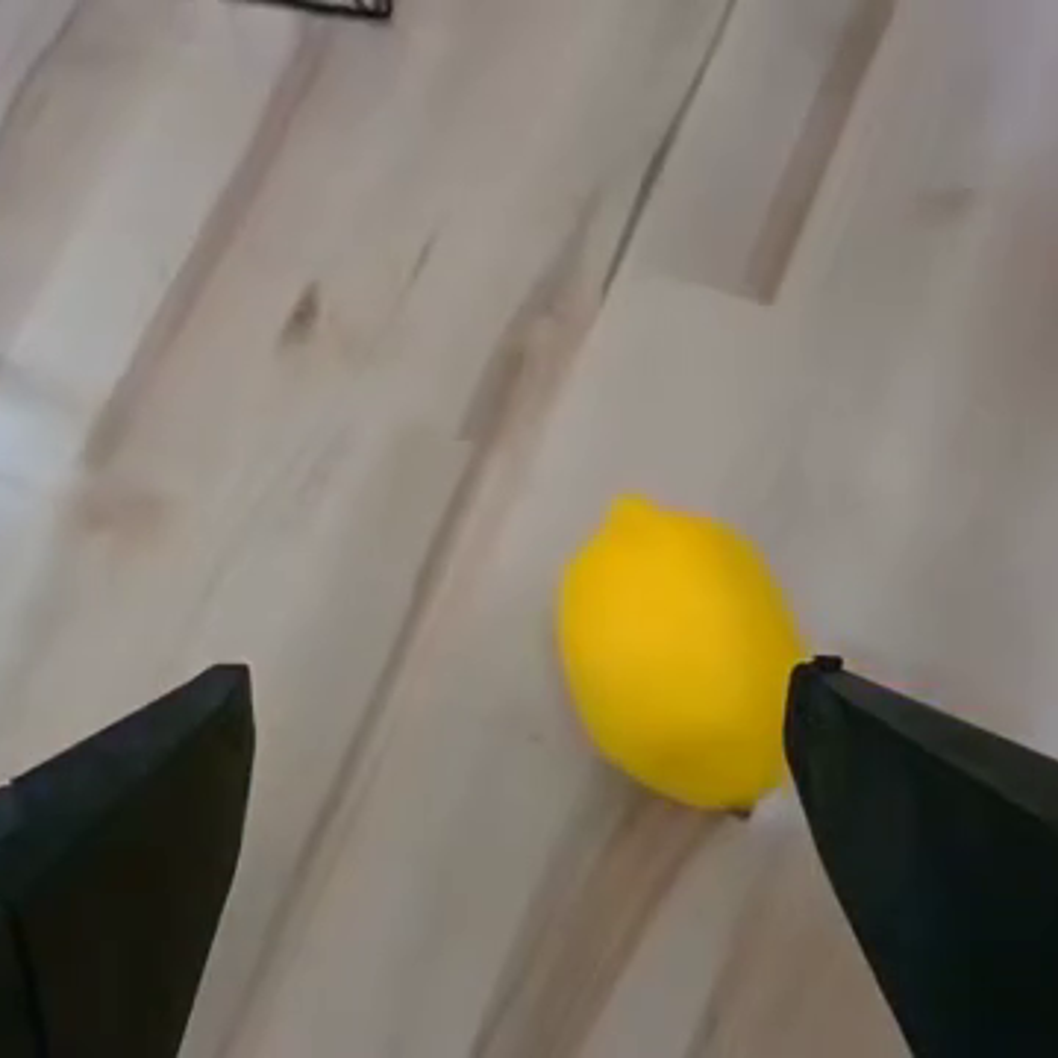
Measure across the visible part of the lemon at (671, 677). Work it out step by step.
Actual size ~ 5.8 cm
Opposite edges: (652, 792), (699, 517)
Size in pixels = sqrt((699 - 652)**2 + (792 - 517)**2) = 279 px
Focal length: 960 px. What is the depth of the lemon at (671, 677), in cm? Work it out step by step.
Distance = focal length * actual size / size in pixels = 960 * 5.8 / 279 = 20.0 cm
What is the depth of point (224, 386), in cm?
28.6
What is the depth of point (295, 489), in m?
0.271
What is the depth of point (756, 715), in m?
0.188
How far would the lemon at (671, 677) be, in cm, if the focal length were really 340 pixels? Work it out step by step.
Distance = focal length * actual size / size in pixels = 340 * 5.8 / 279 = 7.1 cm
